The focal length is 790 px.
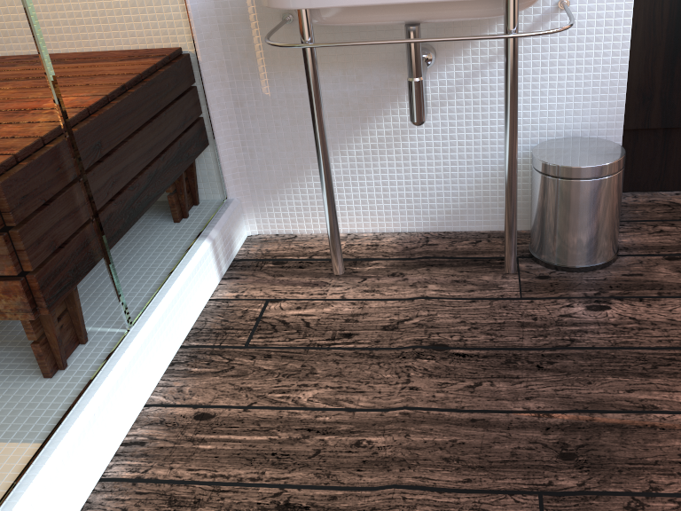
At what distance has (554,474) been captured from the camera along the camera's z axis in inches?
51.1

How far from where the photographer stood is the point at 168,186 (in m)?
1.78

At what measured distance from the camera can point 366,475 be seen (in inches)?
52.9

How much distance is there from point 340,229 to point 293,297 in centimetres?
36

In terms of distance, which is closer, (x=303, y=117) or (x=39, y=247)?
(x=39, y=247)

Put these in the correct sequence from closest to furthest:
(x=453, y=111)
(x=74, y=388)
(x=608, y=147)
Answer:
(x=74, y=388)
(x=608, y=147)
(x=453, y=111)

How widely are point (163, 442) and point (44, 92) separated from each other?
0.65 meters

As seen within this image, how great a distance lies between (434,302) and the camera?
72.0 inches

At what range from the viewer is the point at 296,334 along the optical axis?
1.76 metres

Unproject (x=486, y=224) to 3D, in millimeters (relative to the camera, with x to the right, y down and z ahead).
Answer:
(399, -84, 2131)

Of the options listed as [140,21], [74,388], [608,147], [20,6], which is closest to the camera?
[20,6]

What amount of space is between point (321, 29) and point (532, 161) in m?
0.61

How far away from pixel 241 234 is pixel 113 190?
70 centimetres

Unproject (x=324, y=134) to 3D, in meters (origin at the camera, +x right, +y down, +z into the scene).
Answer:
(-0.03, -0.27, 1.73)

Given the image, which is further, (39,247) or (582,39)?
(582,39)

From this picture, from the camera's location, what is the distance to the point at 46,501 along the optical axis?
48.9 inches

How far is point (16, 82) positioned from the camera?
1224 millimetres

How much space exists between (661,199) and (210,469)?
4.97 feet

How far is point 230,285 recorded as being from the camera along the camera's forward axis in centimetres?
200

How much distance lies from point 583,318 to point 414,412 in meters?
0.48

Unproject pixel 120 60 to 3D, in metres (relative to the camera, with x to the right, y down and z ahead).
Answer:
(-0.43, -0.38, 1.56)

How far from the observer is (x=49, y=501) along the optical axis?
1.25 meters

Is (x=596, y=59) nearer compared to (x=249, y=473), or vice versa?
(x=249, y=473)
